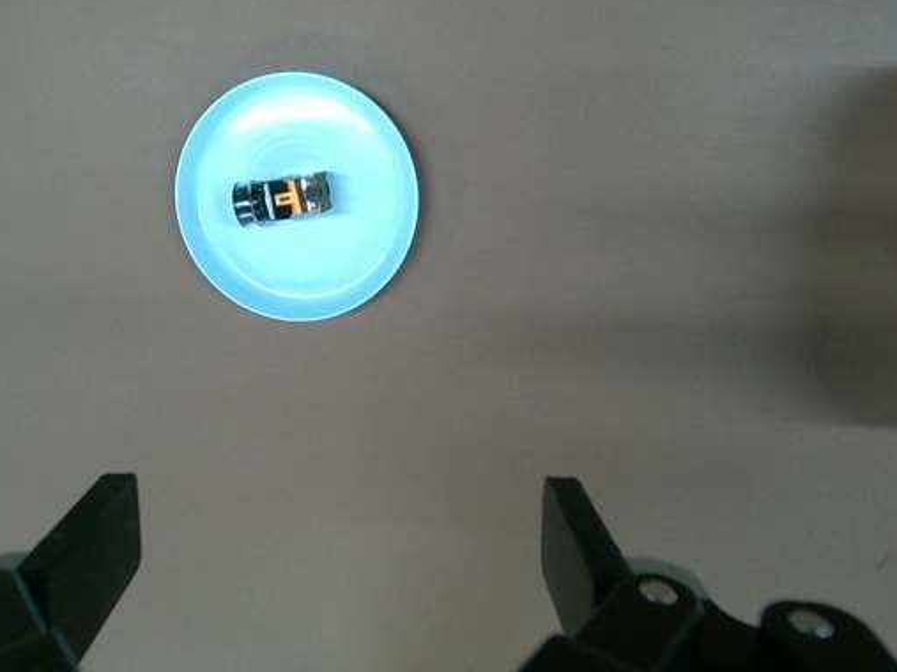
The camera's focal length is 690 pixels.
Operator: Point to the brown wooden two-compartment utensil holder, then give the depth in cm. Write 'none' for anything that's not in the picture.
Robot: none
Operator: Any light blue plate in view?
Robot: yes
